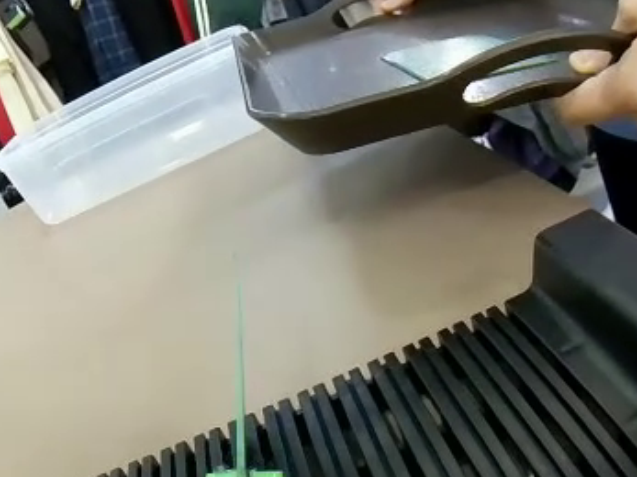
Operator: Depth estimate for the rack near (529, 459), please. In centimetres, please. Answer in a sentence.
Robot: It's 19.4cm away.
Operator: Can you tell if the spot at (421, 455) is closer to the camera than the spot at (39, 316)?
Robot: yes
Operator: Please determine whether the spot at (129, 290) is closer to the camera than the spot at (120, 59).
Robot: yes
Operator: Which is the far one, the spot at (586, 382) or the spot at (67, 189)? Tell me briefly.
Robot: The spot at (67, 189).
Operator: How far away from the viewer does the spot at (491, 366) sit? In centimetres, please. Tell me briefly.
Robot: About 24.0cm from the camera.
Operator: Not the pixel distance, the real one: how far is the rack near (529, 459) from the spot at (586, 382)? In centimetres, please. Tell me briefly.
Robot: About 3.7cm, straight-line.
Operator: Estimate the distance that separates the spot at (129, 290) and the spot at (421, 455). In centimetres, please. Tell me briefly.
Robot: Somewhere around 32.4cm.
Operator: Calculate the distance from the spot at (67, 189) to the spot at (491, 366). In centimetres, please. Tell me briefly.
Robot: Close to 58.4cm.
